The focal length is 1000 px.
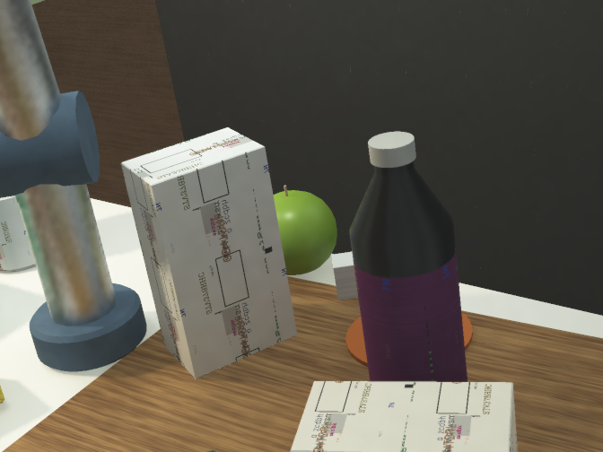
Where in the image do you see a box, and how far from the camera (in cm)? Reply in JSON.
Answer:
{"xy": [212, 248], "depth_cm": 77.5}

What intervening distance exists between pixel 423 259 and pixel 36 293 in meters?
0.48

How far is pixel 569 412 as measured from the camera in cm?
70.1

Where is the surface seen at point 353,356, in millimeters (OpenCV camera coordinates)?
(42, 104, 798)

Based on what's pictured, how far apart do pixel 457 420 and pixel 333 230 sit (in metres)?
0.34

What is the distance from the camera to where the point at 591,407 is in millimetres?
702

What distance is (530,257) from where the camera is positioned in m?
1.25

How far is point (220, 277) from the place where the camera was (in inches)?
30.97

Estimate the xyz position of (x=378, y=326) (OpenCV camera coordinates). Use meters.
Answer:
(0.052, 0.069, 0.682)

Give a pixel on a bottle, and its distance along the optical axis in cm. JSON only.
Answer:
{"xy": [406, 272], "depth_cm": 65.3}

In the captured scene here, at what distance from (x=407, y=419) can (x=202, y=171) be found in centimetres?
25.1

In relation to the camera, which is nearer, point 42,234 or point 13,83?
point 13,83

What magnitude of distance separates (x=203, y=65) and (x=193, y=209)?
74.8 cm

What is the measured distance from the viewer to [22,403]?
811mm

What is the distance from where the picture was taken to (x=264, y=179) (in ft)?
2.56

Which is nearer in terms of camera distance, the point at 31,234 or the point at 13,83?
the point at 13,83

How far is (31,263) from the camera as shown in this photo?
40.55 inches

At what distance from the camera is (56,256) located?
0.81 meters
